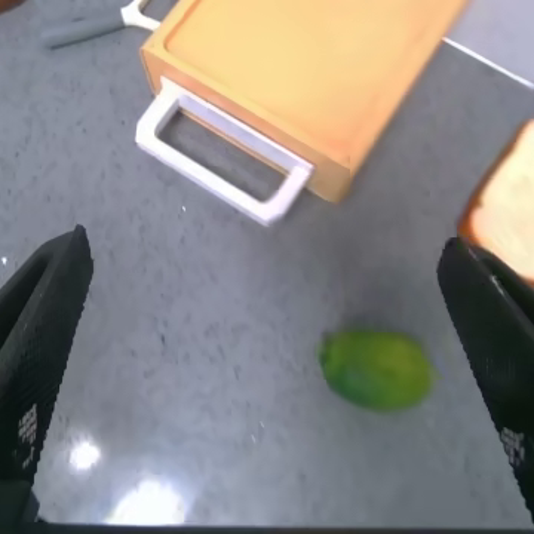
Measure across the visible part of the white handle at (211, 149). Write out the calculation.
Actual size ≈ 14.7 cm
Edges: (147, 110), (294, 199)
Size in the image = √((294 − 147)² + (199 − 110)²) = 172 px
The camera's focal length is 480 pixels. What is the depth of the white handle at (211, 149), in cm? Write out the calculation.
Distance = focal length × actual size / size in the image = 480 × 14.7 / 172 = 41.0 cm
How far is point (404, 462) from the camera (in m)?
0.385
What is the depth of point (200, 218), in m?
0.433
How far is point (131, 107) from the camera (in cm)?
45.8
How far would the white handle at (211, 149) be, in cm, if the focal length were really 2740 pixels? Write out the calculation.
Distance = focal length × actual size / size in the image = 2740 × 14.7 / 172 = 234.2 cm
